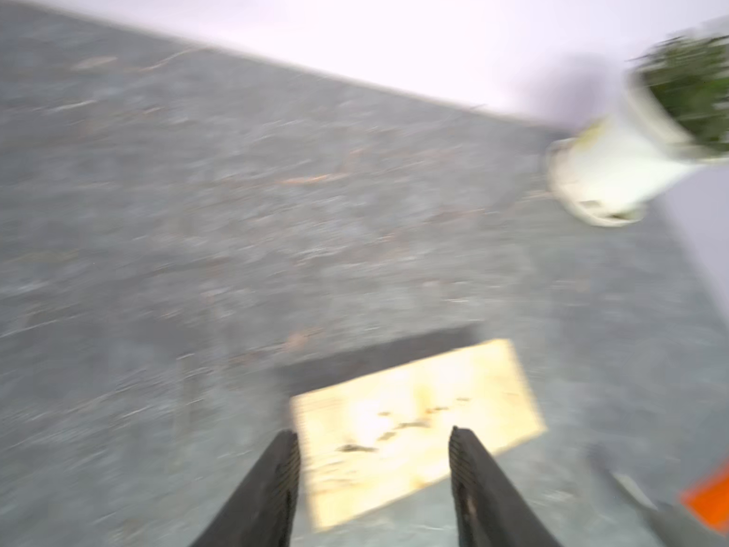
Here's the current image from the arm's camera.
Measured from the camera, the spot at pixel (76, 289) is 25.1 centimeters away.
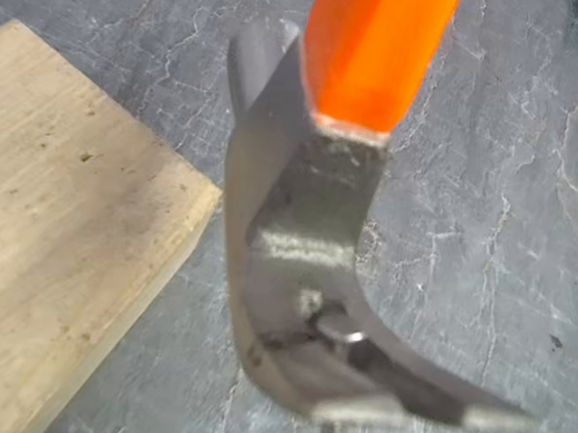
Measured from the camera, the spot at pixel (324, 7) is 8.0 centimeters away.
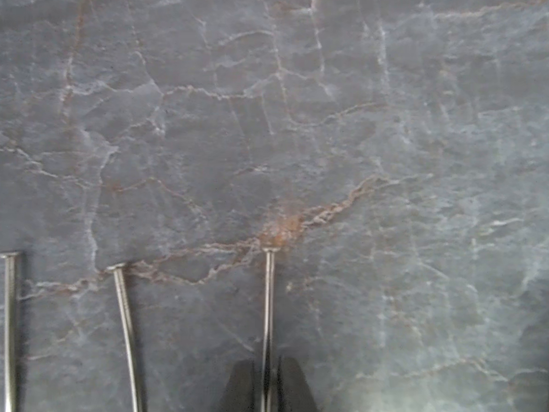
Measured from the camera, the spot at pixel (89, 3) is 10.4 centimeters away.
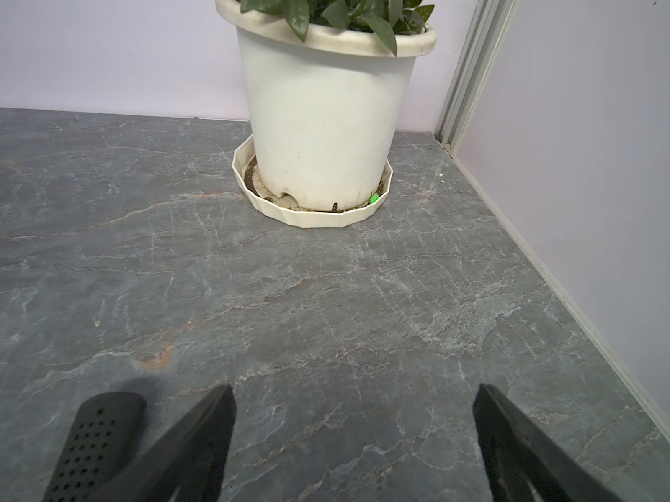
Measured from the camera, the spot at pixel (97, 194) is 26.4 centimeters away.
